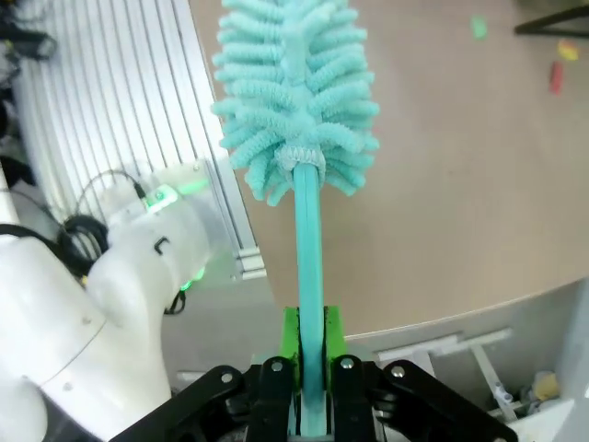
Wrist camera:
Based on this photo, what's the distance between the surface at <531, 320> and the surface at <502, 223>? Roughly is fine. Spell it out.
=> One hundred forty-nine centimetres
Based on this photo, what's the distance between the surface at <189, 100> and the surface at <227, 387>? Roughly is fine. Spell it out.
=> Fifty-one centimetres
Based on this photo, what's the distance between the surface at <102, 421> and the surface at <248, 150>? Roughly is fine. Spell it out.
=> Twenty-nine centimetres
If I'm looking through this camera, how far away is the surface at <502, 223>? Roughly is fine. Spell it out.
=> Forty centimetres
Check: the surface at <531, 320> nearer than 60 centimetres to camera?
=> No
